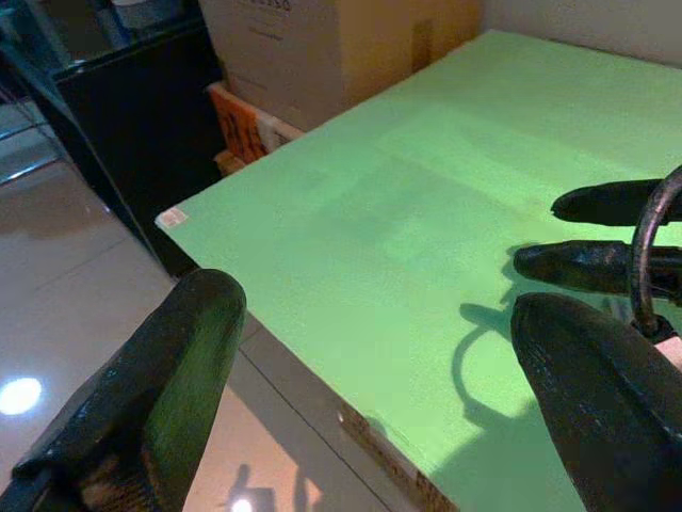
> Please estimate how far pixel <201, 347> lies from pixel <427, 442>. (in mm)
Approximately 207 mm
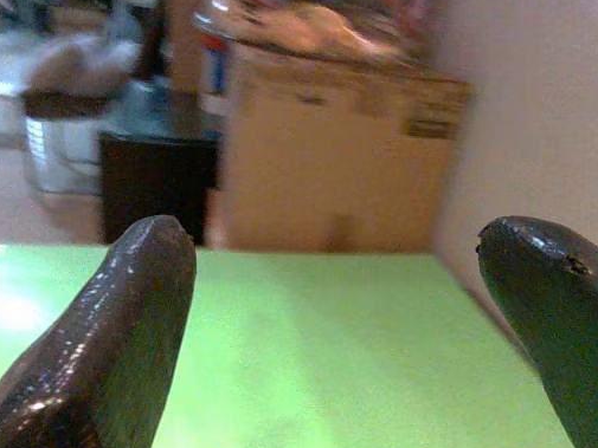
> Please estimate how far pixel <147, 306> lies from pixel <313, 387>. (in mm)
Approximately 394 mm
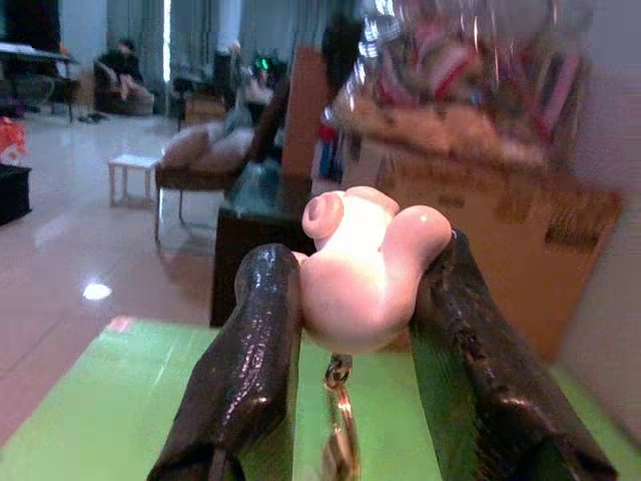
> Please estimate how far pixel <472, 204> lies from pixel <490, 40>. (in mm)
Approximately 217 mm
